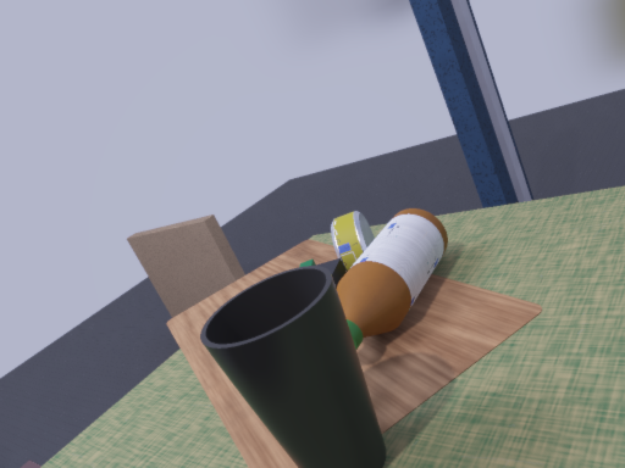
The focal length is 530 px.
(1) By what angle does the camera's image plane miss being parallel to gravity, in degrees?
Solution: 16
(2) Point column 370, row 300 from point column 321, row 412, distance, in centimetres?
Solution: 16.9
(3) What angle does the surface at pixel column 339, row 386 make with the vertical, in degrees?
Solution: 7
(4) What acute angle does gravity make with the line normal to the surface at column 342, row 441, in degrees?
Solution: 82
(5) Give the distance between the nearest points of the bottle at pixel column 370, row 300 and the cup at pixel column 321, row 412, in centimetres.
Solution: 6.4
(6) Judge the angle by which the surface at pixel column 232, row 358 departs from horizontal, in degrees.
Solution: 84
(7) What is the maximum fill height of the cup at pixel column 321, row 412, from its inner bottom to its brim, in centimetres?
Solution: 13.0
